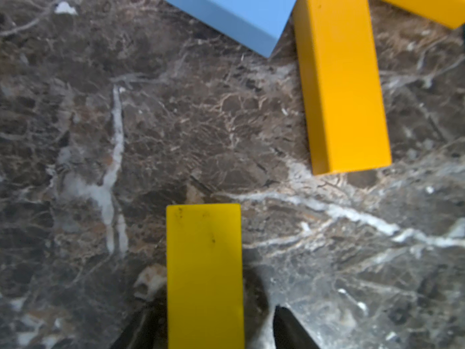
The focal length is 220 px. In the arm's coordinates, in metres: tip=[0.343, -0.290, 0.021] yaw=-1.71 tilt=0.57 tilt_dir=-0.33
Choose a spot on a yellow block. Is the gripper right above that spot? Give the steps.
Yellow block: at (206, 322)
Where the gripper would land: (210, 317)
Error right in the picture ~ -0.002 m
Error up in the picture ~ 0.002 m
Picture right, in the arm's axes = (cos(yaw), sin(yaw)) = (cos(-1.71), sin(-1.71)) = (-0.139, -0.990)
Picture up, in the arm's axes = (-sin(yaw), cos(yaw)) = (0.990, -0.139)
Move = error right * picture right + error up * picture up = -0.002 * (-0.139, -0.990) + 0.002 * (0.990, -0.139) = (0.002, 0.002) m
Goal = tip + move = (0.343, -0.290) + (0.002, 0.002) = (0.345, -0.288) m
Length of the move = sqrt(0.002**2 + 0.002**2) = 0.003 m
Lined up (within 0.02 m)? 0.003 < 0.02, so yes
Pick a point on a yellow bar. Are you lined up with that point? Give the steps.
Yellow bar: at (451, 13)
Where the gripper would land: (210, 317)
Error right in the picture ~ 0.121 m
Error up in the picture ~ 0.135 m
Picture right, in the arm's axes = (cos(yaw), sin(yaw)) = (cos(-1.71), sin(-1.71)) = (-0.139, -0.990)
Picture up, in the arm's axes = (-sin(yaw), cos(yaw)) = (0.990, -0.139)
Move = error right * picture right + error up * picture up = 0.121 * (-0.139, -0.990) + 0.135 * (0.990, -0.139) = (0.117, -0.139) m
Goal = tip + move = (0.343, -0.290) + (0.117, -0.139) = (0.460, -0.429) m
Length of the move = sqrt(0.117**2 + (-0.139)**2) = 0.182 m
Lined up (within 0.02 m)? 0.182 >= 0.02, so no
